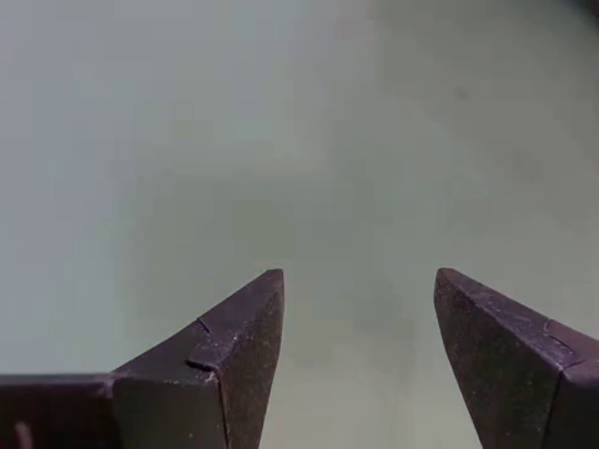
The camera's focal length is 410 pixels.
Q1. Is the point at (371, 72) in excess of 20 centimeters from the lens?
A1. no

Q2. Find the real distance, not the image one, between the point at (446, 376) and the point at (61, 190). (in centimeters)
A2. 13.5 centimeters

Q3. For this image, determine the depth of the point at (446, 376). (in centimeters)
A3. 12.3 centimeters

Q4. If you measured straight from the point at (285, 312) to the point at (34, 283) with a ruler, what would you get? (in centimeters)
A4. 8.4 centimeters

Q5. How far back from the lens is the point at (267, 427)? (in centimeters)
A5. 13.4 centimeters

